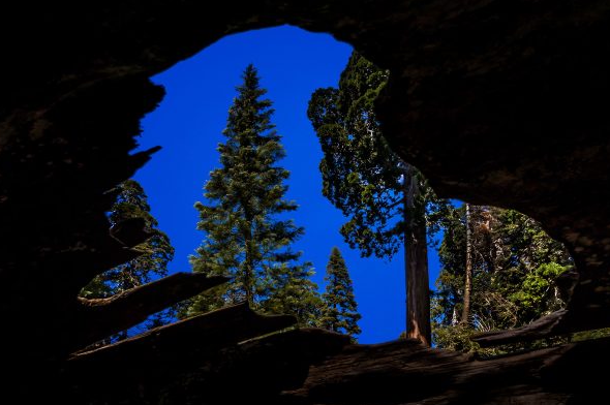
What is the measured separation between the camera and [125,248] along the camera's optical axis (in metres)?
5.26

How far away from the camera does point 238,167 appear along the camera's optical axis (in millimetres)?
18437

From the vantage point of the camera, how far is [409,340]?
23.7 ft

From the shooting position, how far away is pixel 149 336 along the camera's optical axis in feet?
20.9

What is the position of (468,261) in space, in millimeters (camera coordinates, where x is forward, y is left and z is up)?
(18814, -8300, -3009)

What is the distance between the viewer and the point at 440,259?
21658mm

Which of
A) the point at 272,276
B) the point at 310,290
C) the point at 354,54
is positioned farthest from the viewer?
the point at 310,290

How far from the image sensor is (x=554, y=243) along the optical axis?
1493 centimetres

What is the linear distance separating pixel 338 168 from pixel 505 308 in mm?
9113

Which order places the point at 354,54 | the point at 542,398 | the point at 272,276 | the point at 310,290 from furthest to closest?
the point at 310,290, the point at 272,276, the point at 354,54, the point at 542,398

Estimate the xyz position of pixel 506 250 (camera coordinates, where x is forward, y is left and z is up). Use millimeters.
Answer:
(17955, -9720, -2322)

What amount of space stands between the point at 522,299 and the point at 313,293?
9091 millimetres

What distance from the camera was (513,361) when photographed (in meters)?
6.52

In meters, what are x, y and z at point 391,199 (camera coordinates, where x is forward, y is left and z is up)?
(14.67, -3.41, 0.10)

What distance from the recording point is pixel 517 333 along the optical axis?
6763 mm

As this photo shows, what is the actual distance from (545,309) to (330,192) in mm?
9513

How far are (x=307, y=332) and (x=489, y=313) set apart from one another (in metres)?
11.8

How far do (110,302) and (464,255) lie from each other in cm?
1886

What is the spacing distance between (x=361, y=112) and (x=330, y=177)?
3.25 m

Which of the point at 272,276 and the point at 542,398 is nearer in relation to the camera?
the point at 542,398

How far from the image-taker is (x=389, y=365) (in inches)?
273

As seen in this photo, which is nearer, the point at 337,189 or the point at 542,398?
the point at 542,398

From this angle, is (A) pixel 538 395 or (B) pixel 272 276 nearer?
(A) pixel 538 395
